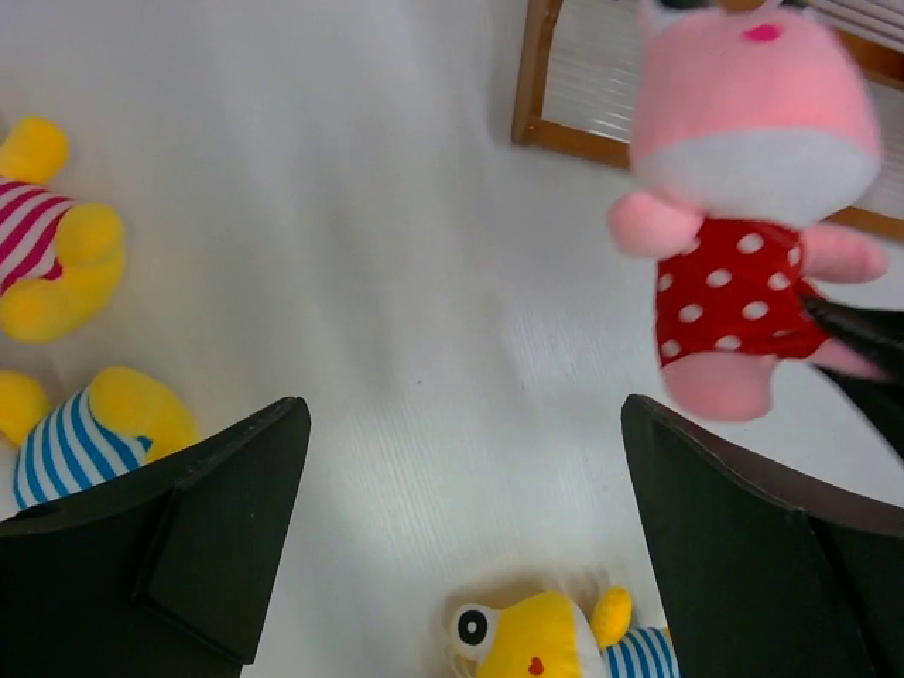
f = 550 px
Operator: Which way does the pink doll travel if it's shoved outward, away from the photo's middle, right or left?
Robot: right
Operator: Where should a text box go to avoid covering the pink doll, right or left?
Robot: left
